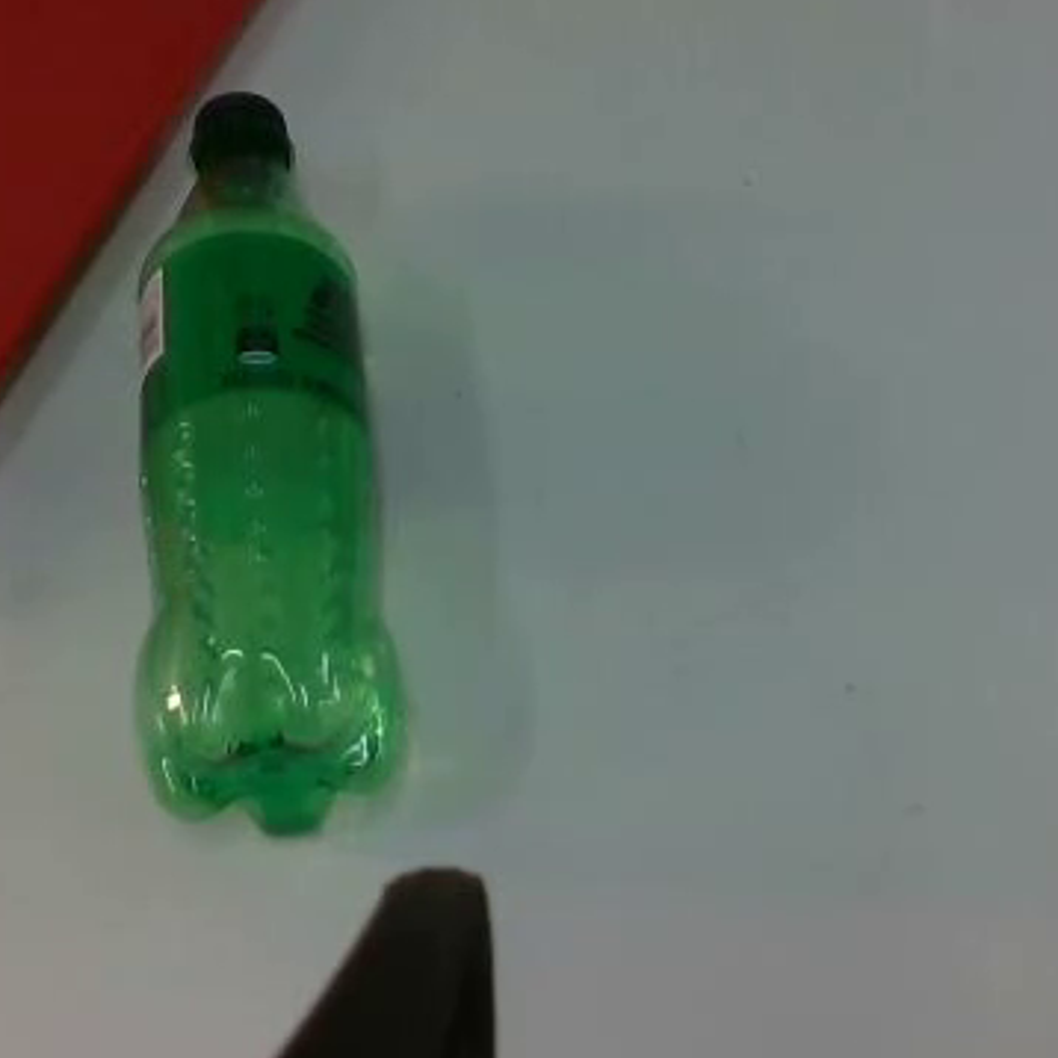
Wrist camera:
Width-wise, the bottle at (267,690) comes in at 5.7 cm.
